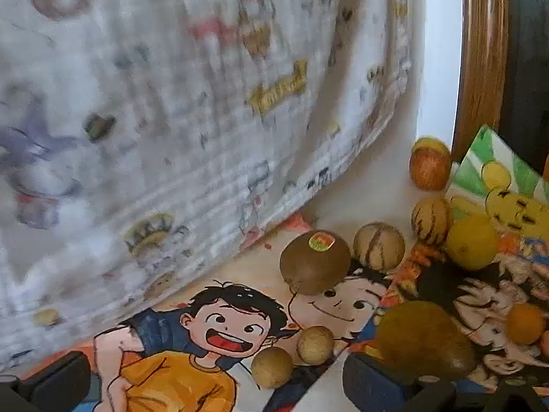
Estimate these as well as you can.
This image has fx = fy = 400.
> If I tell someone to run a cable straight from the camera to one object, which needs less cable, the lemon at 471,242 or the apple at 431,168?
The lemon
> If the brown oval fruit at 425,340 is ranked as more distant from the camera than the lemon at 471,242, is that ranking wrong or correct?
Wrong
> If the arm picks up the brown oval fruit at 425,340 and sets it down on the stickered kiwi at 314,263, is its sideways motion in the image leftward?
Yes
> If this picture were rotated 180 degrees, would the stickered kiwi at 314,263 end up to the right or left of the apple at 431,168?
Right
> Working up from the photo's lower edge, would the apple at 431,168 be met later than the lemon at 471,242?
Yes
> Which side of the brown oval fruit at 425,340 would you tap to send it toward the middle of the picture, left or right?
Right
